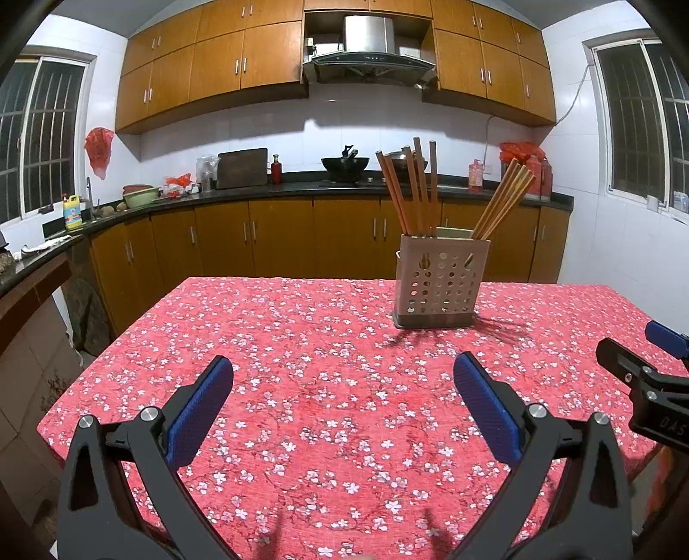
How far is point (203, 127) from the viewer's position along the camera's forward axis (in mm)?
1720

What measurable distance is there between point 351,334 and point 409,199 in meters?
1.26

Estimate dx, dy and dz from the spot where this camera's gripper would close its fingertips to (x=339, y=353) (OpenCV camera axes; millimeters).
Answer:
(-6, 62, 212)

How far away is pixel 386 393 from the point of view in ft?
0.90

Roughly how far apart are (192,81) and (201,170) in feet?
2.44

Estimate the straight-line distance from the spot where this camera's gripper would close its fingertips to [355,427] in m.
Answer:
0.15

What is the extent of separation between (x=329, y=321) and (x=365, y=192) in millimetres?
1170

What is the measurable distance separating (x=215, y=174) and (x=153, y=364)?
196.0cm

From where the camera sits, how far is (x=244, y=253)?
154.8 centimetres

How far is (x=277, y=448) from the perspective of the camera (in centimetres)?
20.4

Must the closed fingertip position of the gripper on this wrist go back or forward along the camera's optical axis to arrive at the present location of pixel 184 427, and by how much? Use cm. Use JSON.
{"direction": "back", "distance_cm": 6.5}

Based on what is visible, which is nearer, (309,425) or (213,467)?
(213,467)

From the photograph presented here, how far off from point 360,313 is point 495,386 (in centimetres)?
36.1

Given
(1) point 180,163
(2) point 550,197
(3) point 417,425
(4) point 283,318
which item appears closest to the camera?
(3) point 417,425

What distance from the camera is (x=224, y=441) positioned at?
20.2 cm

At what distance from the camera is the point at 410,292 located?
375mm

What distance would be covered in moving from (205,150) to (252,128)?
445 millimetres

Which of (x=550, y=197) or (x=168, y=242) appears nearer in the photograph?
(x=168, y=242)

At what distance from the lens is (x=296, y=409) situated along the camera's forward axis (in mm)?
251

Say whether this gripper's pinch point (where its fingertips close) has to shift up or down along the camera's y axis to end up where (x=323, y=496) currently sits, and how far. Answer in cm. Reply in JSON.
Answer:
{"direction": "down", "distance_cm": 13.9}

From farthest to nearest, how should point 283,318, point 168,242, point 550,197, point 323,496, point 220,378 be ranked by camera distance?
point 550,197 → point 168,242 → point 283,318 → point 323,496 → point 220,378

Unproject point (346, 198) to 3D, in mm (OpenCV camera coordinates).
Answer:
(14, -455, 1448)

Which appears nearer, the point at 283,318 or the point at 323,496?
the point at 323,496

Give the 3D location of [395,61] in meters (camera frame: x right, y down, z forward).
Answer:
(0.327, -1.374, 1.229)

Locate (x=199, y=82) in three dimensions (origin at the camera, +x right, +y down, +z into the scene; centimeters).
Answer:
(-101.6, -138.1, 126.8)

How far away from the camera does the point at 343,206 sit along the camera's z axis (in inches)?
57.57

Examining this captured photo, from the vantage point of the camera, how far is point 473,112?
5.623 ft
